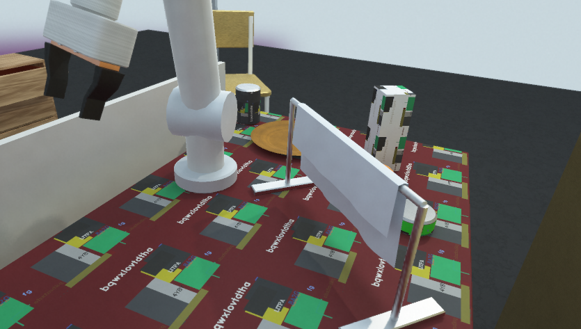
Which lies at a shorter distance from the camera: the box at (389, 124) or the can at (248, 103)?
The box.

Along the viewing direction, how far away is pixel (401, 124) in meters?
About 0.896 m.

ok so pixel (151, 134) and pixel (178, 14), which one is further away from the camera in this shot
Pixel (151, 134).

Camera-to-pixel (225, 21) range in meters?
About 2.351 m.

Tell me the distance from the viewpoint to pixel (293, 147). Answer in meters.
About 1.035 m.

